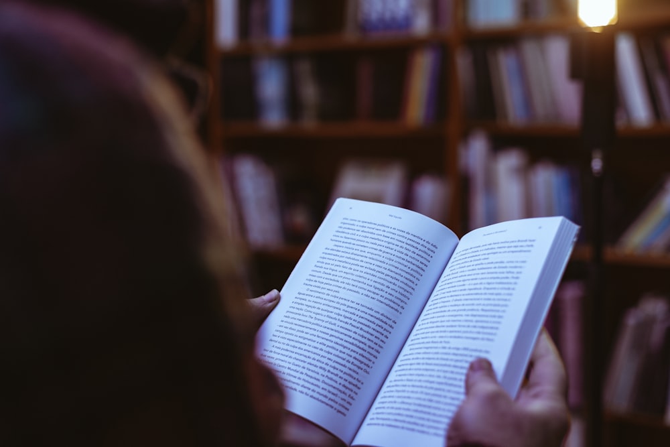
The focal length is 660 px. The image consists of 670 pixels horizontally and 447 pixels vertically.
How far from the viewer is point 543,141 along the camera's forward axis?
2.46 metres

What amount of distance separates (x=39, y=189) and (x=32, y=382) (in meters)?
0.11

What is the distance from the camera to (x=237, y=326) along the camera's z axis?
1.39ft

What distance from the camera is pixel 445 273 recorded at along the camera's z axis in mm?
828

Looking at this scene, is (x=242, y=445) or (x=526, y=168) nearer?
(x=242, y=445)

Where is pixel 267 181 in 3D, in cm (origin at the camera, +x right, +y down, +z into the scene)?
(-27, -17, 265)

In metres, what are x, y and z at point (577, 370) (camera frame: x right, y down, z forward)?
(0.77, 0.47, 2.12)

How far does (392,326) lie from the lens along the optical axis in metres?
0.81

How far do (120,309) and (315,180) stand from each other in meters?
2.58

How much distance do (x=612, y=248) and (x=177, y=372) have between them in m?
1.98

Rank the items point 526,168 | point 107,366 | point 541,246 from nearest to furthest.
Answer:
point 107,366
point 541,246
point 526,168

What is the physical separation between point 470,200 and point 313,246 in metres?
1.45

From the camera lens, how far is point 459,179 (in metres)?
2.33

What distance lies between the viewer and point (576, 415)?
2.16 meters

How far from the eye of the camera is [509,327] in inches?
26.6

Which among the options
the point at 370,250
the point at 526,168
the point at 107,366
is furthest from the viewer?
the point at 526,168

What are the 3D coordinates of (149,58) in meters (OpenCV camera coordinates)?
(-0.13, -0.11, 0.45)

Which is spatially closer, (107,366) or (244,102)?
(107,366)

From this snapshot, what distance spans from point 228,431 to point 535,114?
78.4 inches

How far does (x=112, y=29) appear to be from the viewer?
0.44m

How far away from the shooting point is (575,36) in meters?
1.40

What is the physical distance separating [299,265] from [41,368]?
0.55 metres

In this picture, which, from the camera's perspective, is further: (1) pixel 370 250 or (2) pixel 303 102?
(2) pixel 303 102
